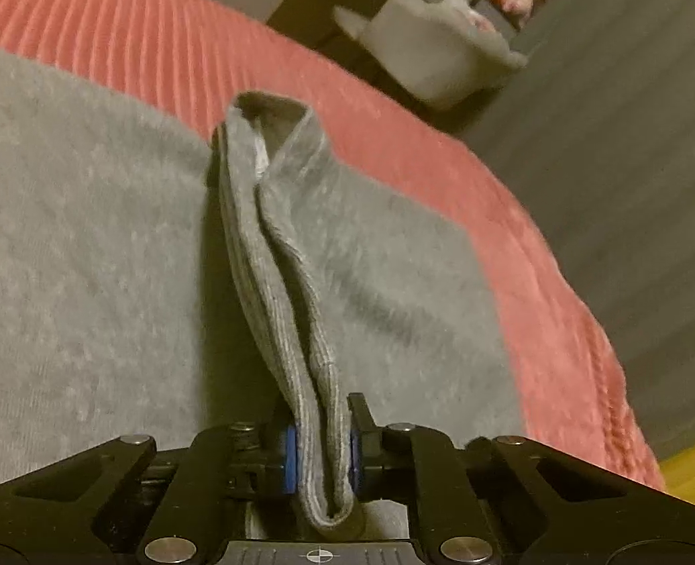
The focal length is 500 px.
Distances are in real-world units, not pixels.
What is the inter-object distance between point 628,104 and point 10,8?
1568mm

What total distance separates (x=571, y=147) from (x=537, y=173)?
0.471 ft

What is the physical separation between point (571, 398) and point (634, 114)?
119.4 centimetres

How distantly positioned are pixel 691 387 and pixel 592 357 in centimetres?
72.2

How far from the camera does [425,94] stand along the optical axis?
1.51m

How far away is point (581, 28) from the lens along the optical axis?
1.46 metres

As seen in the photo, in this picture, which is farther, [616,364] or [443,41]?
[443,41]

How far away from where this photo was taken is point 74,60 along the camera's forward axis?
27.0 centimetres

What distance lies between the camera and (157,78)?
322mm

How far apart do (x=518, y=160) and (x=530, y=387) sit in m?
1.31

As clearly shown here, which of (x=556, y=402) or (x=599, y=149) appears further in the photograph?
(x=599, y=149)

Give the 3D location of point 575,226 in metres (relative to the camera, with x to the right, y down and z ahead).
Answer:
(0.689, -0.168, 1.401)

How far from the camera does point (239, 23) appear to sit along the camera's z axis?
19.40 inches

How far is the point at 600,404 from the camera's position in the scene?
0.57 meters

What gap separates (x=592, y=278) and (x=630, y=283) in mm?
123

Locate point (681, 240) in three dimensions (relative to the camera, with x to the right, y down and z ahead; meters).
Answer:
(0.915, -0.114, 1.153)

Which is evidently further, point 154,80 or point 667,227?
point 667,227

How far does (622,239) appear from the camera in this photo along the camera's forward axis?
1.29 m

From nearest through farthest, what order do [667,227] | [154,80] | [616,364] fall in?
[154,80] → [616,364] → [667,227]

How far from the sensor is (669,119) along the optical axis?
1199 mm

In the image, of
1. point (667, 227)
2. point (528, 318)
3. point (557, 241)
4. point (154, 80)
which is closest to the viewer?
point (154, 80)

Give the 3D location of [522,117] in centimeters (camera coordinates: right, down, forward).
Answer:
(60.6, -56.4, 159.8)

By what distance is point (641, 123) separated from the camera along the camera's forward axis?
4.163 ft
